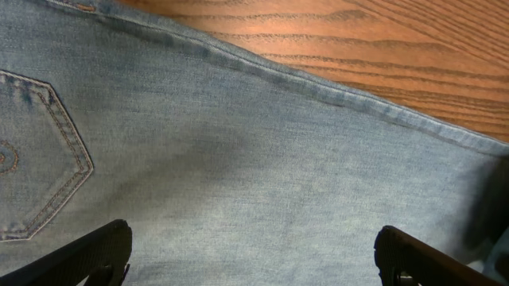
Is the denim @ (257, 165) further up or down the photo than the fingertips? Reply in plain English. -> In the photo, the denim @ (257, 165) appears further up.
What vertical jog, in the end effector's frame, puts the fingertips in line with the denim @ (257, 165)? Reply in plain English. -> In the gripper's own frame, the vertical correction needed to align with the denim @ (257, 165) is 39 mm down.
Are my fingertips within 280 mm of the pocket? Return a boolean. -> true
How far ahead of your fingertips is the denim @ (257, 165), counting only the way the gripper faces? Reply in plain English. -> The along-axis distance from the fingertips to the denim @ (257, 165) works out to 115 mm.
